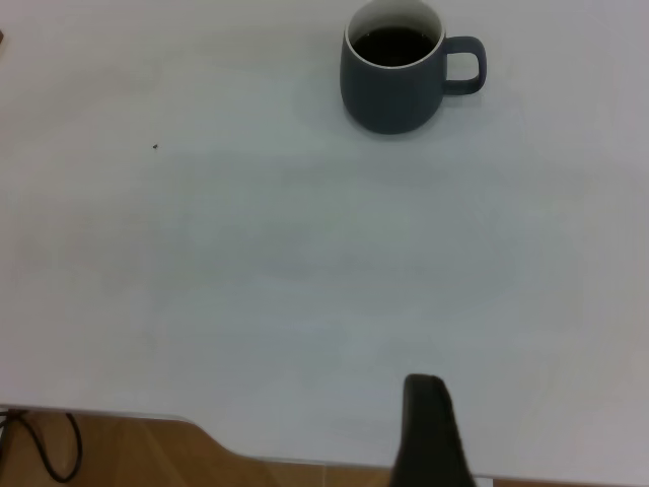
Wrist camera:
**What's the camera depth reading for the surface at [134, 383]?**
48.8 centimeters.

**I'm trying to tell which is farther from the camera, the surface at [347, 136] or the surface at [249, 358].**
The surface at [347, 136].

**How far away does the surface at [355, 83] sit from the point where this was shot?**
53.0 centimeters.

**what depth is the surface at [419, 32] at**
53.8 centimeters.

